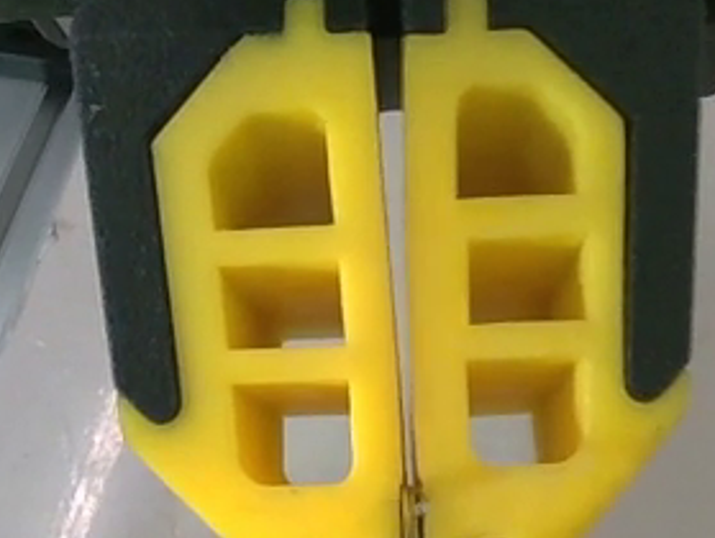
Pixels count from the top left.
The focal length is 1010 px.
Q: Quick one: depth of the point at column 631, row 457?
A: 89 mm.
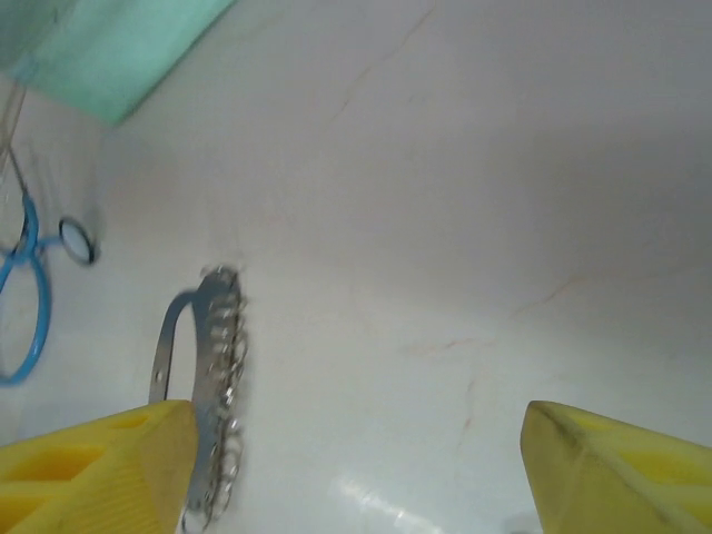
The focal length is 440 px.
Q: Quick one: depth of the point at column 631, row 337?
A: 161 mm.
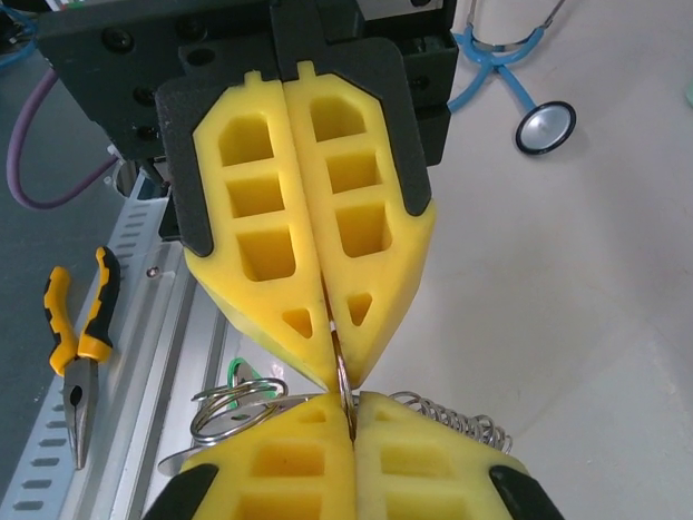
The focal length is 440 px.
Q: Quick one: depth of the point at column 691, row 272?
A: 260 mm.
